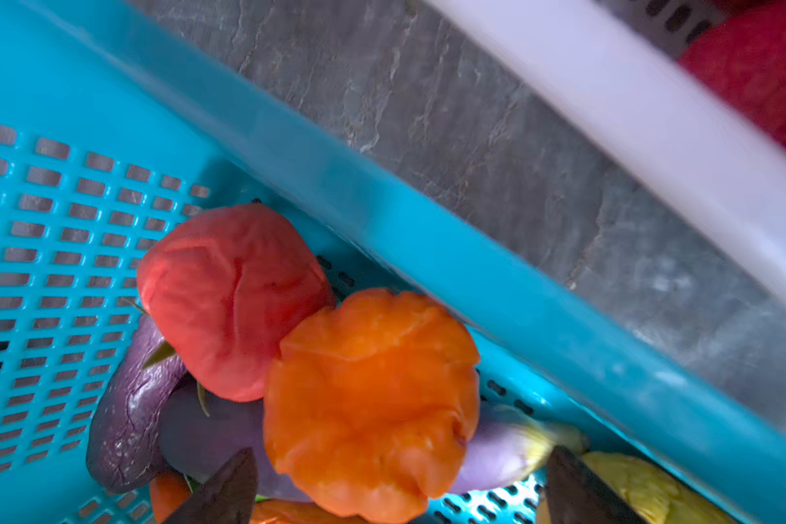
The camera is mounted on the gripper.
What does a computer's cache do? It keeps frequently used data close at hand so it can be reached faster.
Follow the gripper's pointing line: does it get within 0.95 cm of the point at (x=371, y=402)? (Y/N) N.
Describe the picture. A gripper's view looks down into a blue plastic basket of colourful toy-like vegetables, including red, orange, purple and yellow ones, on a grey marbled surface.
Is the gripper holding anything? The gripper's jaws look open, and it doesn't appear to be holding anything.
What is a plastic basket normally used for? Holding and carrying things
